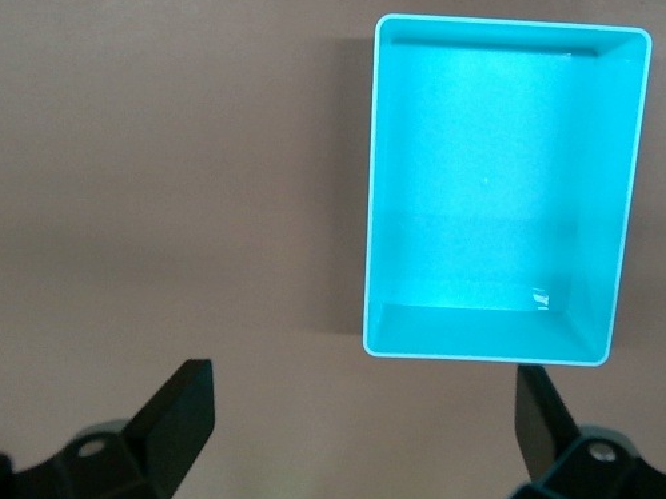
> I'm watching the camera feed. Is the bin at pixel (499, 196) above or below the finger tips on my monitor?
In the frame, the bin at pixel (499, 196) is above the finger tips.
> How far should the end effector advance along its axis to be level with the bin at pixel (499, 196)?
The bin at pixel (499, 196): 417 millimetres.
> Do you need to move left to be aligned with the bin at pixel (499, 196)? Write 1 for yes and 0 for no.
0
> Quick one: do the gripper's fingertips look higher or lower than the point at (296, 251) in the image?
The gripper's fingertips are lower in the image.
